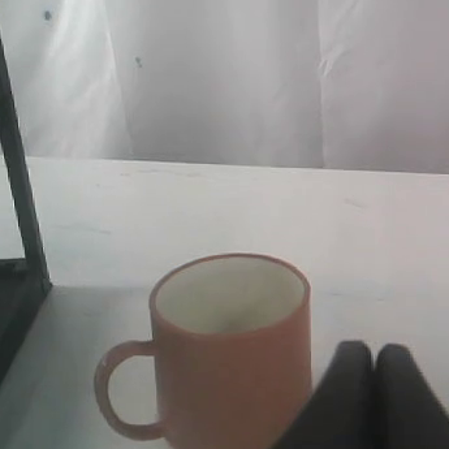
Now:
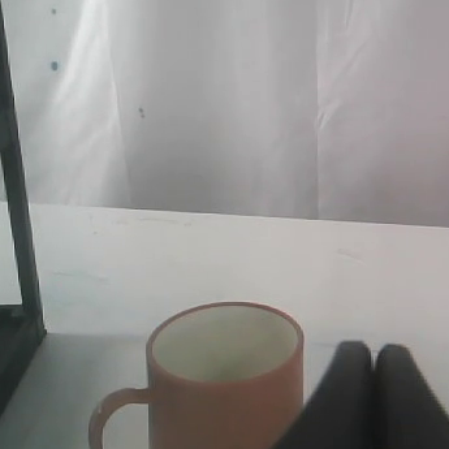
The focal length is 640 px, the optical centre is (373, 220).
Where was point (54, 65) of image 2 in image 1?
[46, 14]
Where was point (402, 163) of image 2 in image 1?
[408, 109]
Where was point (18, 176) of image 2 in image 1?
[12, 128]
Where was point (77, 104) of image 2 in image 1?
[73, 54]
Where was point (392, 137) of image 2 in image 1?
[397, 82]
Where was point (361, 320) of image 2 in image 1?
[368, 270]
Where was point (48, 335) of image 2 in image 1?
[54, 287]
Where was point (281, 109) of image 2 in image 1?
[282, 56]
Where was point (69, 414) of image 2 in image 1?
[77, 367]
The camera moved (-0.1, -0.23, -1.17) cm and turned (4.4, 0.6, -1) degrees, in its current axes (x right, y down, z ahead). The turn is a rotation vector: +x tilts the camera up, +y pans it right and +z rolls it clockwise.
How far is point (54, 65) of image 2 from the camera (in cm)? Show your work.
Same point in image 1: (46, 14)
Lens distortion: small
Without the rotation = (46, 14) rotated by (-4.4, -0.6, 1) degrees = (48, 61)
Parallax in x = 48 - 54 = -6 px, too small to triangulate
Depth by eye ≈ 78.6 cm
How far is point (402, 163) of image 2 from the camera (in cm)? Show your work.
Same point in image 1: (408, 109)
Lens distortion: small
Without the rotation = (408, 109) rotated by (-4.4, -0.6, 1) degrees = (402, 160)
Parallax in y = 160 - 163 = -3 px, too small to triangulate
Depth by eye ≈ 82.0 cm
